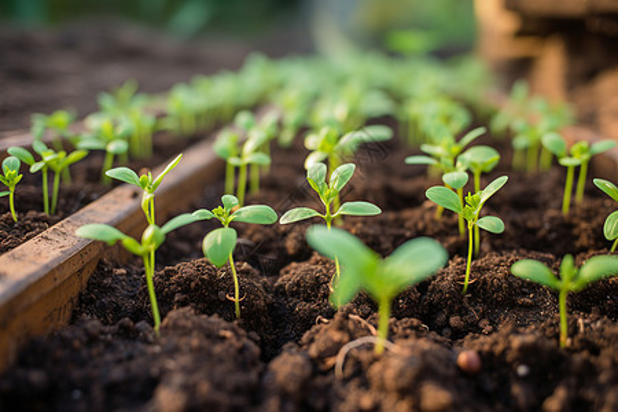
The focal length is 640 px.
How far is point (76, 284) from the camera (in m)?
0.26
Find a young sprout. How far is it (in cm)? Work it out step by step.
Pixel: (376, 269)
Edge pixels: (308, 242), (433, 273)
Apparent size = √((433 − 308)² + (273 − 242)²) = 129 px
Actual size ≈ 4.0 cm
Distance = focal length × actual size / apparent size = 640 × 4.0 / 129 = 19.8 cm
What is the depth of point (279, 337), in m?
0.26
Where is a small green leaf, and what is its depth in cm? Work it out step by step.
Pixel: (536, 273)
Edge pixels: (512, 264), (559, 283)
Apparent size = √((559 − 512)² + (283 − 264)²) = 51 px
Actual size ≈ 1.7 cm
Distance = focal length × actual size / apparent size = 640 × 1.7 / 51 = 21.3 cm
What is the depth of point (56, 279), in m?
0.24
